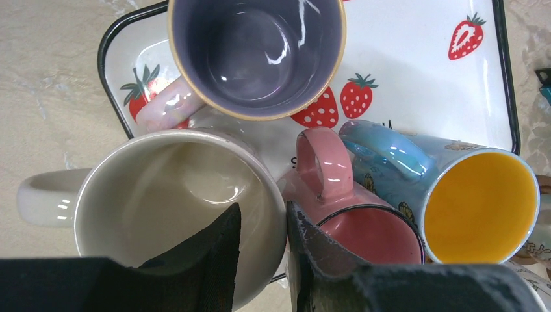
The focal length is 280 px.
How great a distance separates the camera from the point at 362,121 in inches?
7.95

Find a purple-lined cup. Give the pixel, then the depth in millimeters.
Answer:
(253, 52), 218 millimeters

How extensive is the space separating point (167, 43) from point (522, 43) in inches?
13.68

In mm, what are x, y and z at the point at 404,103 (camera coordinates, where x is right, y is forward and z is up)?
(123, 274, 55)

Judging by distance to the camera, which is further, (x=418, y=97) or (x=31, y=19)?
(x=418, y=97)

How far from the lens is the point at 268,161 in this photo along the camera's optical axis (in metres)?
0.266

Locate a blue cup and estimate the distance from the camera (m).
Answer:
[468, 195], 0.201 m

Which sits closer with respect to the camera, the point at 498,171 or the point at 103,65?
the point at 498,171

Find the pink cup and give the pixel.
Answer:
[364,227]

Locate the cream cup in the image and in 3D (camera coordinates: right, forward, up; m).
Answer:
[162, 202], at (-0.070, 0.167, -0.026)

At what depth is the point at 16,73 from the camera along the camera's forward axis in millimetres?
223

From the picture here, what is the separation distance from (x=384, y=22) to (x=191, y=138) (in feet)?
0.731

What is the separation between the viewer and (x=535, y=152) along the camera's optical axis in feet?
1.029

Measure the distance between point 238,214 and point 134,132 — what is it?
166 millimetres

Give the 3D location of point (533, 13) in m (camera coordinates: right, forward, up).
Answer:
(0.256, 0.279, 0.145)

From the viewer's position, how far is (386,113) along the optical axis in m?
0.274

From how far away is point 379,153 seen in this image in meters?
0.186

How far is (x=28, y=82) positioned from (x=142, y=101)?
9.0 cm

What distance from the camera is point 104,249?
0.123m

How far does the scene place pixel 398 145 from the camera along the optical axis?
0.587 ft

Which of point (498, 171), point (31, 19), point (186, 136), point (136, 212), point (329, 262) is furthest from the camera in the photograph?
point (31, 19)
